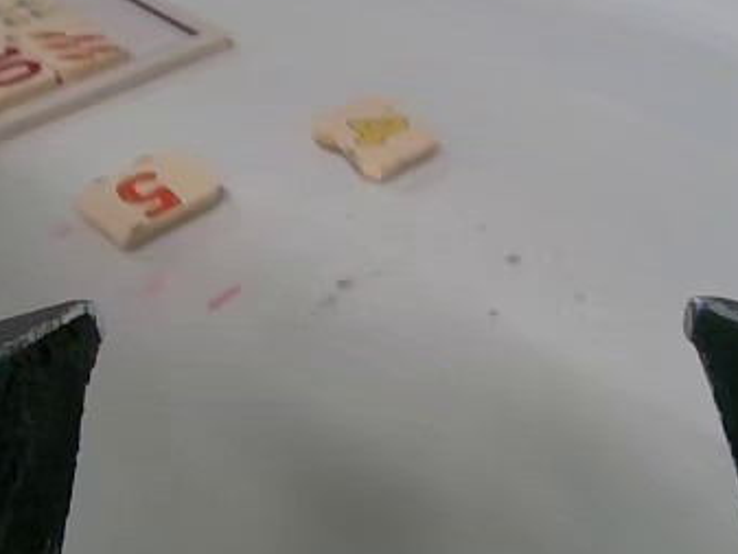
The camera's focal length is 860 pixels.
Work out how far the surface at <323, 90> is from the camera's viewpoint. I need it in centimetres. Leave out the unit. 29.8
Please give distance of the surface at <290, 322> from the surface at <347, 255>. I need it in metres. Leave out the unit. 0.030
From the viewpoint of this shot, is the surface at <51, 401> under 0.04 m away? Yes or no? no
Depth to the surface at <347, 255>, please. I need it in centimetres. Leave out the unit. 23.5
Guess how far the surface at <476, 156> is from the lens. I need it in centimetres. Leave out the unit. 27.2
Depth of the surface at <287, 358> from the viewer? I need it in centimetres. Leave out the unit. 20.6
